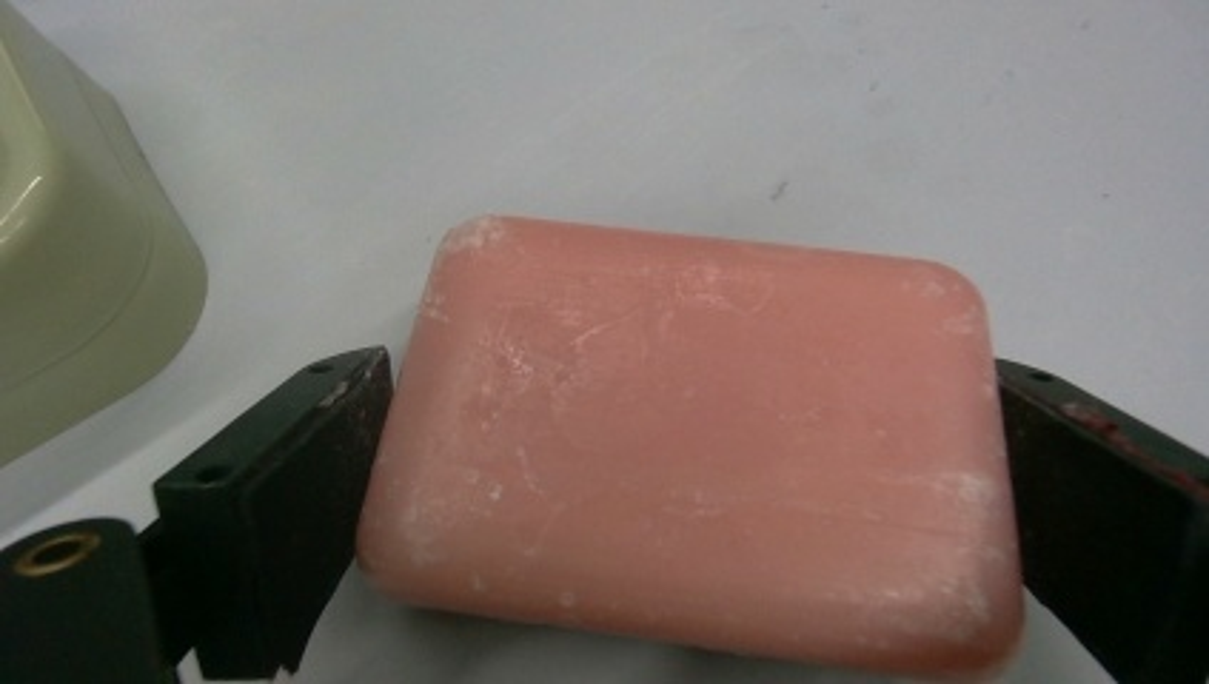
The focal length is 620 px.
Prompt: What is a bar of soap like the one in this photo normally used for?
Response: It is normally used with water for washing hands or the body.

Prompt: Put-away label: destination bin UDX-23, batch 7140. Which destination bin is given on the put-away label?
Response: Bin UDX-23

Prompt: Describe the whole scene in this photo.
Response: A scuffed, rounded pink bar that looks like soap sits between two dark gripper jaws. Beneath it is a pale, slightly marked surface, and part of a glossy pale green object shows at the left edge.

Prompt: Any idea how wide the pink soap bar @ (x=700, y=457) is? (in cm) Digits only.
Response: 4.6

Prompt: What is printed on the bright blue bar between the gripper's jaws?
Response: The bar is pink rather than blue, and no printing is visible on it.

